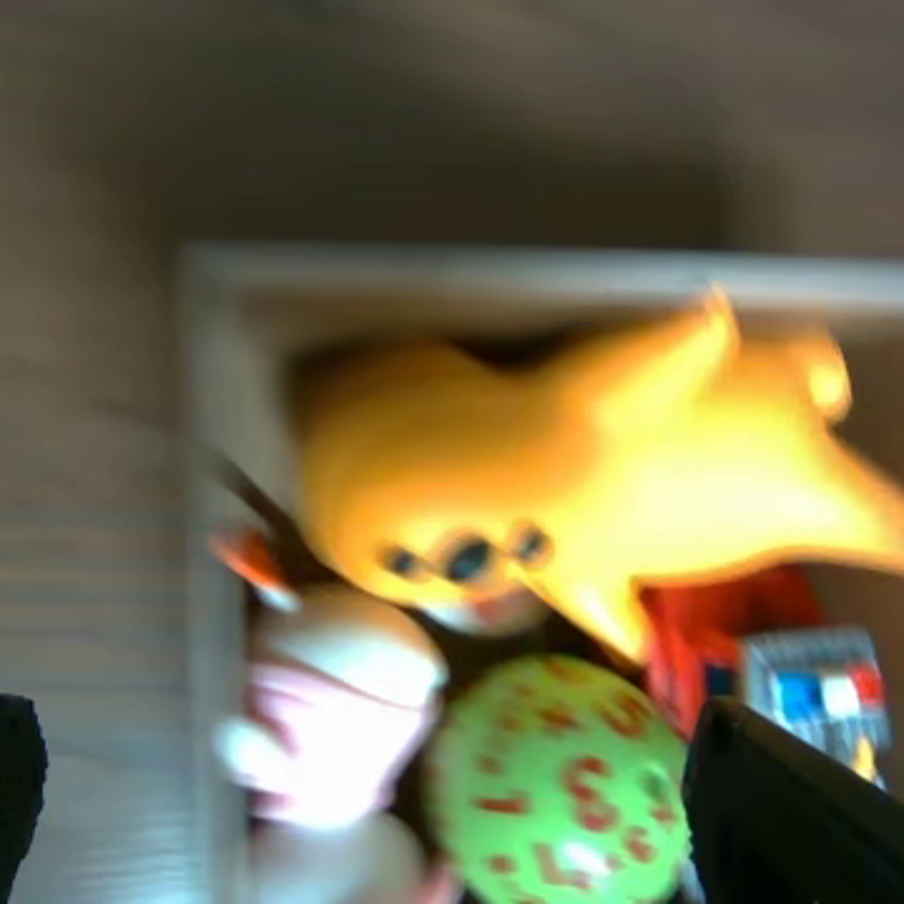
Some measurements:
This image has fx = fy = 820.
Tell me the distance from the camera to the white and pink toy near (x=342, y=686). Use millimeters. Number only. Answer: 200
